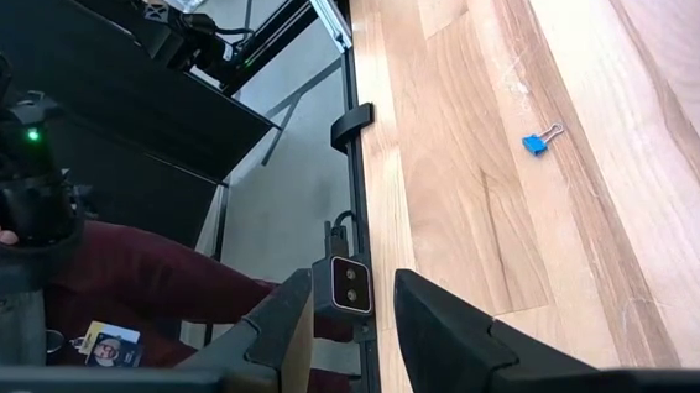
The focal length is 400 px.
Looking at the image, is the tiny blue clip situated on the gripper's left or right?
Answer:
Right
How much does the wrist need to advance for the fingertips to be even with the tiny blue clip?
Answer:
Around 18.7 cm
